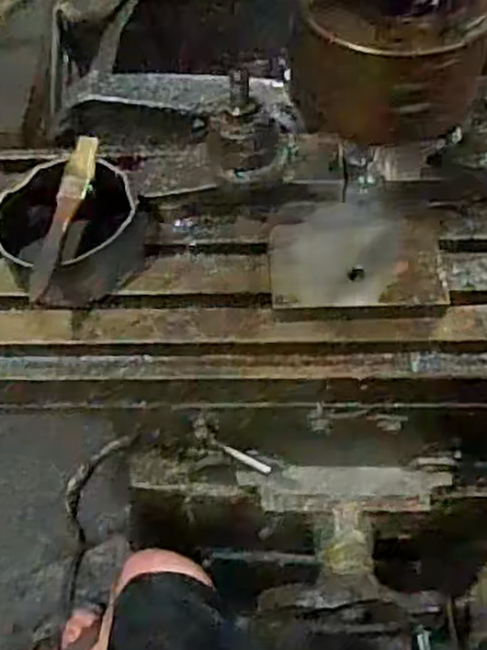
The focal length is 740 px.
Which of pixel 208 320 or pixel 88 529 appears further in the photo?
pixel 88 529

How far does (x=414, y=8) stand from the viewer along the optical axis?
17.79 inches

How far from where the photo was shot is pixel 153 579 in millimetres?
699

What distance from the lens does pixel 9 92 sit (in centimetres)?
160.4

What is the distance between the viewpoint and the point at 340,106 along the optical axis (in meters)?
0.503

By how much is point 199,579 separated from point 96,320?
284 mm

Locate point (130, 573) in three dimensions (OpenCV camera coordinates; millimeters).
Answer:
(-113, 245, 717)

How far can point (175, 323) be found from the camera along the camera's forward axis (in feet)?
1.872

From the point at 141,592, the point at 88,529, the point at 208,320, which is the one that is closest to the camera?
the point at 208,320

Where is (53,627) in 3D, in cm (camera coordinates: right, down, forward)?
(-29.0, 46.0, 109.5)

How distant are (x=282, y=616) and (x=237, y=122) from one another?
1.399ft

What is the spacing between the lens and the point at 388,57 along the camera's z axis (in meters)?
0.468

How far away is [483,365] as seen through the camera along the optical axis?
56.1cm

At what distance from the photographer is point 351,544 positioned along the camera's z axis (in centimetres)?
66.5

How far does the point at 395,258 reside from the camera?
57.0 cm

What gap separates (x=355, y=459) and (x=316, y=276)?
0.670 feet

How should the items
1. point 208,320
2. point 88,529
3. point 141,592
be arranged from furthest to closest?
1. point 88,529
2. point 141,592
3. point 208,320

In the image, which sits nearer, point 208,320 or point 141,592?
point 208,320

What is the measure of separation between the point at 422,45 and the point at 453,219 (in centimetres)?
17.9

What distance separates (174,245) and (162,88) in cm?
16.5

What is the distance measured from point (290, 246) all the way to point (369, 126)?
4.40 inches

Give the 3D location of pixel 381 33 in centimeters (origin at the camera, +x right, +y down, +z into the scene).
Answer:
(8.3, -17.8, 45.9)

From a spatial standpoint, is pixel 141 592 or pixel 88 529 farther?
pixel 88 529
